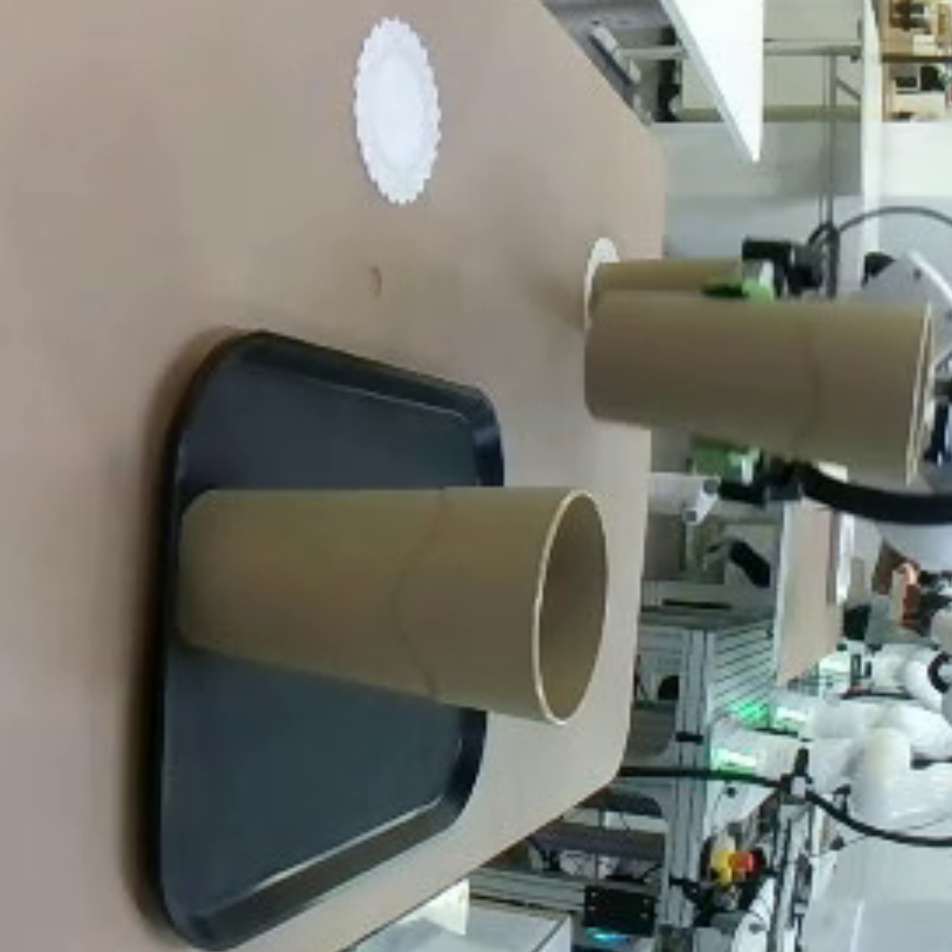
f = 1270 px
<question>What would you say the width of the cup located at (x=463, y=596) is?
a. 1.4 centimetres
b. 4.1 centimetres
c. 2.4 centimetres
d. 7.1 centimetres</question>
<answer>d</answer>
